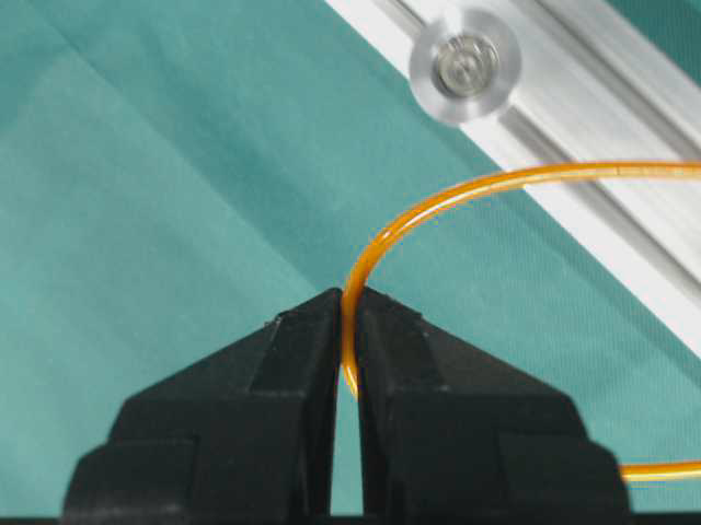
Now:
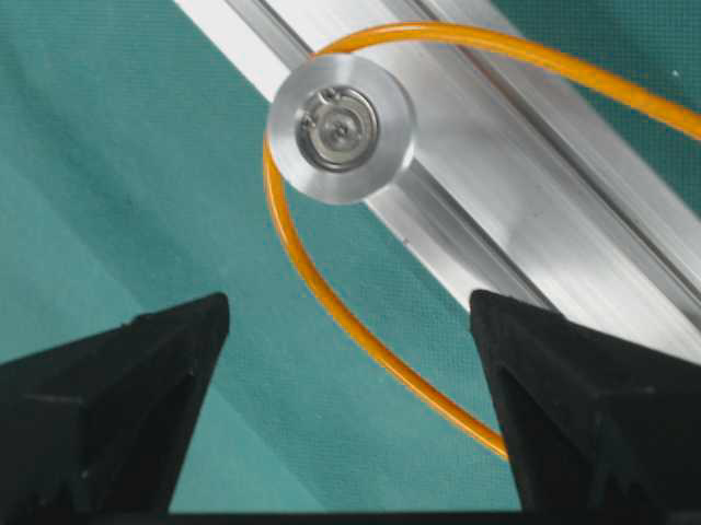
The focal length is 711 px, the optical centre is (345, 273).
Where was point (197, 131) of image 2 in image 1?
[313, 91]
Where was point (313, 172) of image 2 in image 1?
[443, 100]
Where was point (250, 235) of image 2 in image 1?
[360, 176]
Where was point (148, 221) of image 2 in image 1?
[272, 170]
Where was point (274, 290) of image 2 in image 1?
[381, 221]
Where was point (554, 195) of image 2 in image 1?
[624, 120]
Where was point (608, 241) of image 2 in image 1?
[670, 155]
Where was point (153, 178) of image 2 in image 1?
[276, 133]
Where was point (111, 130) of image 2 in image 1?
[238, 95]
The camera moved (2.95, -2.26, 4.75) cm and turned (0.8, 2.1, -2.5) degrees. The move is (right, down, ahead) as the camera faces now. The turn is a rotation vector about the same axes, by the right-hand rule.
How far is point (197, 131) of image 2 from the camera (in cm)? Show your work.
Same point in image 1: (313, 91)
Lens distortion: small
Corrected for the turn = (313, 91) rotated by (-0.8, -2.1, 2.5) degrees = (295, 99)
Disparity in x = 295 - 197 = 98 px
Pixels from centre = 295 - 345 = -50 px
Depth = (focal length * move right - pixels from centre * move ahead) / disparity = (711 * 2.95 - (-50) * 4.75) / 98 = (2097.45 - (-237.5)) / 98 = 2334.95 / 98 = 23.8 cm
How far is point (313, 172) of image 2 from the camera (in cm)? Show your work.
Same point in image 1: (443, 100)
Lens distortion: small
Corrected for the turn = (443, 100) rotated by (-0.8, -2.1, 2.5) degrees = (423, 115)
Disparity in x = 423 - 313 = 110 px
Pixels from centre = 423 - 345 = 78 px
Depth = (focal length * move right - pixels from centre * move ahead) / disparity = (711 * 2.95 - 78 * 4.75) / 110 = (2097.45 - 370.5) / 110 = 1726.95 / 110 = 15.7 cm
